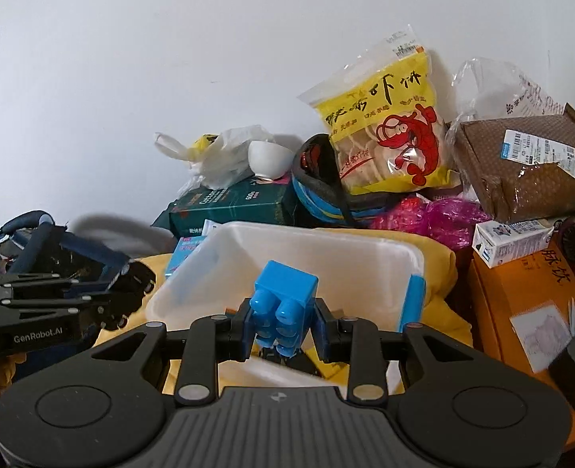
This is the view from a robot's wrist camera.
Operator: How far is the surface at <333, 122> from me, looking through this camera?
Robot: 541 millimeters
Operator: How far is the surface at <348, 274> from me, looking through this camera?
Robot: 350 millimeters
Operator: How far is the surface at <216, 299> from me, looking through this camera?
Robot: 385 millimeters
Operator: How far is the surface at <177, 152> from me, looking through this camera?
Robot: 492 millimeters
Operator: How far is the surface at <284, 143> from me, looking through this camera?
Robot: 654 millimeters
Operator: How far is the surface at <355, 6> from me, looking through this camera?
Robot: 424 millimeters
